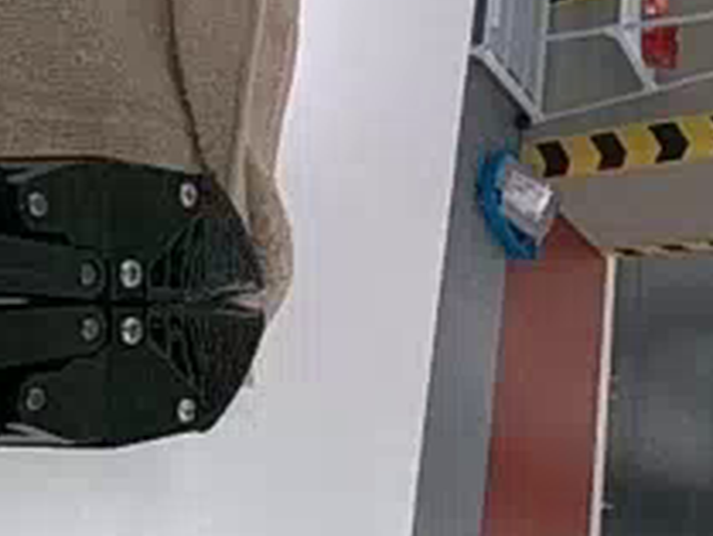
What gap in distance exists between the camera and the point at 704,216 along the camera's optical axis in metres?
2.419

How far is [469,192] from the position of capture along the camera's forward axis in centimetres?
213.4

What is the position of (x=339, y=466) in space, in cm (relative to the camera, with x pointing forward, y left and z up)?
(40.3, 0.8, -10.6)

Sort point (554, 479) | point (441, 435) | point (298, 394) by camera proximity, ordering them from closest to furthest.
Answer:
point (298, 394), point (441, 435), point (554, 479)

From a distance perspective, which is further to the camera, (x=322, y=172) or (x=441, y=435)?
(x=441, y=435)

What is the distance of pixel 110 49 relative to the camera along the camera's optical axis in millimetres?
302

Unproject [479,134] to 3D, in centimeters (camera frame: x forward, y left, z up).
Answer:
(219.3, -36.7, 39.6)

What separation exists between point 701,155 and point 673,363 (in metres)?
1.996

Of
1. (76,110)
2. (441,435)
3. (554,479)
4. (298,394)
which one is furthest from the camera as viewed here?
(554,479)

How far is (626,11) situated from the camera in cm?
191.8

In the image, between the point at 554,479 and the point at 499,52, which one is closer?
the point at 499,52

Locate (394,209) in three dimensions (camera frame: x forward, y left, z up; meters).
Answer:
(0.462, -0.024, 0.035)

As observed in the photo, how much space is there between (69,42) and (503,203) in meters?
1.925

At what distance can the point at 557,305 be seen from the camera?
2595 millimetres

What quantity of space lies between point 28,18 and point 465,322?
6.095 feet

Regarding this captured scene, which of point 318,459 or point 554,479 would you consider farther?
point 554,479

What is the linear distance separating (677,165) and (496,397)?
2.949ft

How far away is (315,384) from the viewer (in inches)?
15.56

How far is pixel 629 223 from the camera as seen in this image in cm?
259.3

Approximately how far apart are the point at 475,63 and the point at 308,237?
193.9 cm

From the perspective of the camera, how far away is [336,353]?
410mm

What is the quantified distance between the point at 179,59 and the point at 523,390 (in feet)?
7.078

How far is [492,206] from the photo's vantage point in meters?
2.132
